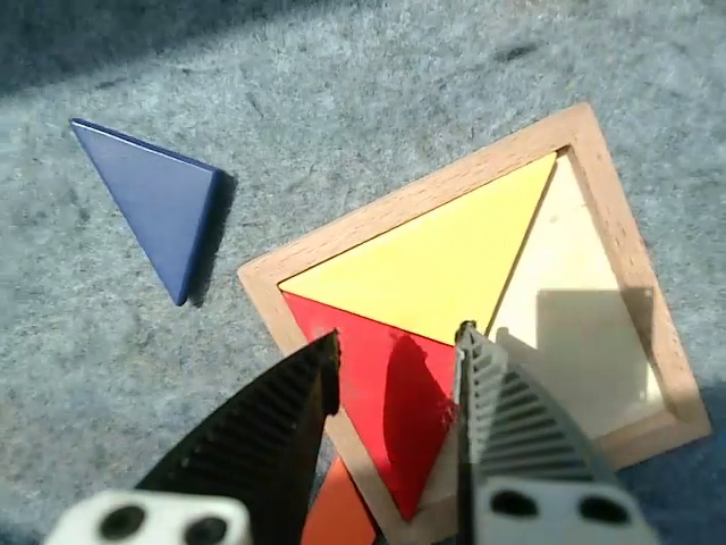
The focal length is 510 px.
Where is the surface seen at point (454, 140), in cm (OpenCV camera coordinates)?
(2.9, -4.2, 16.4)

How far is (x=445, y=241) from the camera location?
0.534ft

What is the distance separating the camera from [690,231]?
16.9cm

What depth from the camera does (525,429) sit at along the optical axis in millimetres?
90

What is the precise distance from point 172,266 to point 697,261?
17.2 centimetres

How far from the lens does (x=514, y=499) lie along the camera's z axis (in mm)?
74

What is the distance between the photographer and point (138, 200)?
16.1 centimetres

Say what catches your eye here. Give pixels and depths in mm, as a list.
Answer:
- yellow triangle (431, 267): 165 mm
- tray (618, 221): 160 mm

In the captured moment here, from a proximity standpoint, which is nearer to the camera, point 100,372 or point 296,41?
point 296,41

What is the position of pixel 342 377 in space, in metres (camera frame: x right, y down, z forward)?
(-0.007, 0.035, 0.173)

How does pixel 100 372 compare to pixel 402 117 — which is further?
pixel 100 372

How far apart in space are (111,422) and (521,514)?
0.537 ft

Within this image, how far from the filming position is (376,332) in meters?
0.170

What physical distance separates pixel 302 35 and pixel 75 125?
0.245 feet

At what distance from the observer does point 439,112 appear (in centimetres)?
16.2

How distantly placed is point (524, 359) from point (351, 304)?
64 mm

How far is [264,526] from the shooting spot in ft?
0.258
